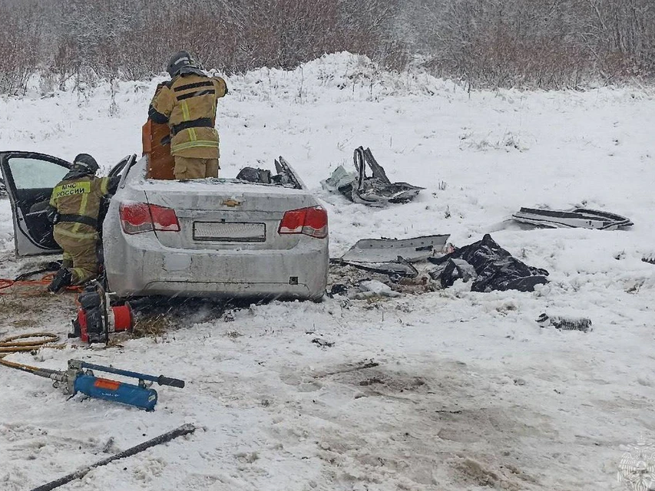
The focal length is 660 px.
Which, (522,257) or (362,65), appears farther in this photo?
(362,65)

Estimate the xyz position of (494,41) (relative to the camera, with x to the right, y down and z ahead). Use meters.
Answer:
(4.93, -6.01, 19.46)

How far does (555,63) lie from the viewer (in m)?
17.6

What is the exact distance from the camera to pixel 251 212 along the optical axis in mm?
4682

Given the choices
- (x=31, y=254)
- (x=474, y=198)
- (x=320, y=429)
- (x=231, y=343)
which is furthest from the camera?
(x=474, y=198)

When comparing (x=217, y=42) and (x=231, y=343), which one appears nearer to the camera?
(x=231, y=343)

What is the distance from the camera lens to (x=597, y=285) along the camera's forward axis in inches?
231

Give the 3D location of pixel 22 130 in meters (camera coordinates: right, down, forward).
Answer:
(-6.17, -2.32, 13.24)

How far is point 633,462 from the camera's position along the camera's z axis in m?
2.92

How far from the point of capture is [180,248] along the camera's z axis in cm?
461

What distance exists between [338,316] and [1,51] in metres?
16.8

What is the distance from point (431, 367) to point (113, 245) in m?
2.37

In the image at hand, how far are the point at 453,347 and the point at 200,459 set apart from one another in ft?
6.98

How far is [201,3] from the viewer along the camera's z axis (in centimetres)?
2217

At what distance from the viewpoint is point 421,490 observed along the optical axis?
2674 millimetres

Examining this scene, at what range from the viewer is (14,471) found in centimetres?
268

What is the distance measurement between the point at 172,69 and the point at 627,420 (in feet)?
17.2

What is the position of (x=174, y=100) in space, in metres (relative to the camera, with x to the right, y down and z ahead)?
(-1.51, -1.43, 6.48)

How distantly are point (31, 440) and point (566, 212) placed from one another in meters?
6.93

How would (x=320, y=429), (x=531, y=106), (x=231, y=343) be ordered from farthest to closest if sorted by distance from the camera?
1. (x=531, y=106)
2. (x=231, y=343)
3. (x=320, y=429)

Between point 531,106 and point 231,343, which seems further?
point 531,106

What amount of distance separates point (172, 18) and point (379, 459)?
66.3 feet

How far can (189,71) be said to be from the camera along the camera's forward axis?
6520mm
